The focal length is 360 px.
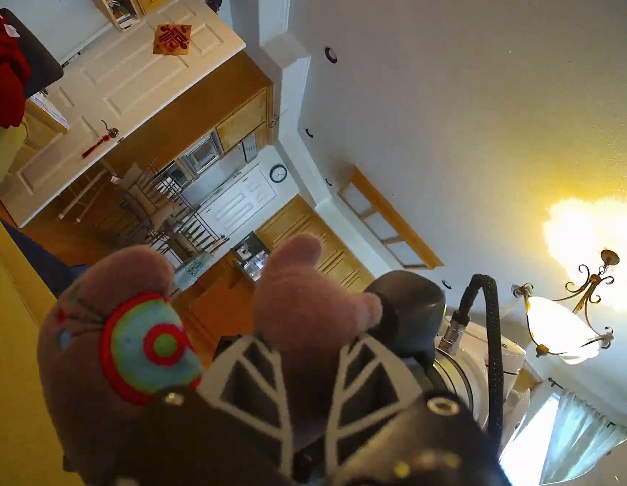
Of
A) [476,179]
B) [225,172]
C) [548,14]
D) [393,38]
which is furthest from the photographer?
[225,172]

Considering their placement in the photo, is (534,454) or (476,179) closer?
(476,179)

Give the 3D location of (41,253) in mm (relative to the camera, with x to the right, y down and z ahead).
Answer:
(-1732, 77, 2066)

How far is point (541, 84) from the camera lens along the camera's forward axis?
1.69m

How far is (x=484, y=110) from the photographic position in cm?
212.6

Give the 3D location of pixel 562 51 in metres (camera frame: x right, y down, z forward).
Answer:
(1.179, -0.896, 1.465)

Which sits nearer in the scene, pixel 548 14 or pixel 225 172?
pixel 548 14

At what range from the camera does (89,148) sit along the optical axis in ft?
7.18

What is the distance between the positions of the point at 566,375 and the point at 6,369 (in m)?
4.76

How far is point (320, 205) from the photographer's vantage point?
18.634 ft

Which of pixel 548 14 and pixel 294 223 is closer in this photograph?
pixel 548 14

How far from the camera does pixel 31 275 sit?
0.75 metres

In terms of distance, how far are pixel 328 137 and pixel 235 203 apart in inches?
74.12

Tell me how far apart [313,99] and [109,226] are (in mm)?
2565

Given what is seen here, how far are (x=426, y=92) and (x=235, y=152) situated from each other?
9.093 feet

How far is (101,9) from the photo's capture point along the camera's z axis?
1.89 metres

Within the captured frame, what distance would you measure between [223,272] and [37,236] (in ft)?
7.30

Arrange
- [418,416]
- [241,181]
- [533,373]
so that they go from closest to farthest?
[418,416] < [533,373] < [241,181]

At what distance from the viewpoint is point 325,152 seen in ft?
15.14

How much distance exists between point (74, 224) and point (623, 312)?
4568 millimetres

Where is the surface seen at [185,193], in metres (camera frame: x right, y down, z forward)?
(-1.566, -0.601, 4.262)

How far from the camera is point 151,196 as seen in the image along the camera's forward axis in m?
3.08

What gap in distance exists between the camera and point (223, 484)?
6.1cm
